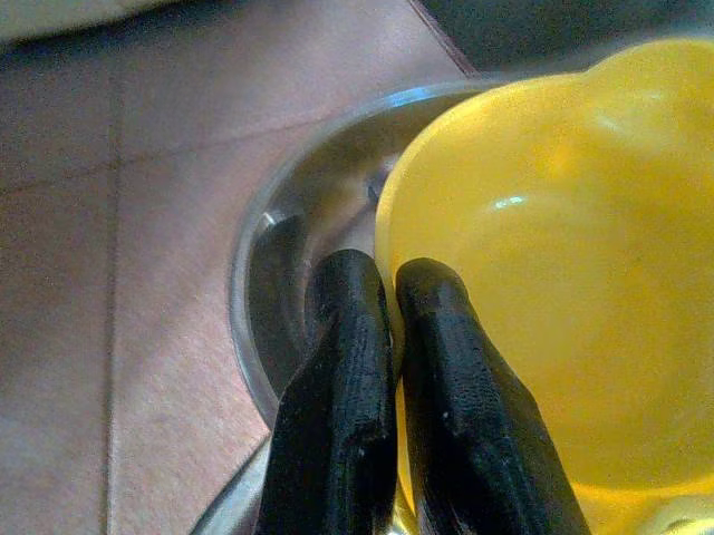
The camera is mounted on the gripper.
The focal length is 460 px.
Q1. Depth to pixel (349, 57), please. Report lengths in mm.
A1. 266

Q2. Which one is less deep in the scene, pixel (626, 418) or pixel (172, 382)?
A2. pixel (626, 418)

Q3. For this photo, is pixel (461, 315) or pixel (289, 229) closer to the camera?
A3. pixel (461, 315)

Q4. Between pixel (289, 229) and pixel (626, 418), what's the distance, in mm?
A4. 128

Q5. Tell me the distance between the camera and pixel (649, 107). Report lengths in mm.
A5. 143

Q6. Please determine how far apart pixel (461, 315) and pixel (649, 107) are. Report lengths in mm.
A6. 119

Q7. Taking depth into account, what's the distance between pixel (349, 57) and pixel (79, 489), in mm?
A7. 246

Q8. Give me the range from the camera to pixel (79, 489). Report lengths in mm.
A8. 144

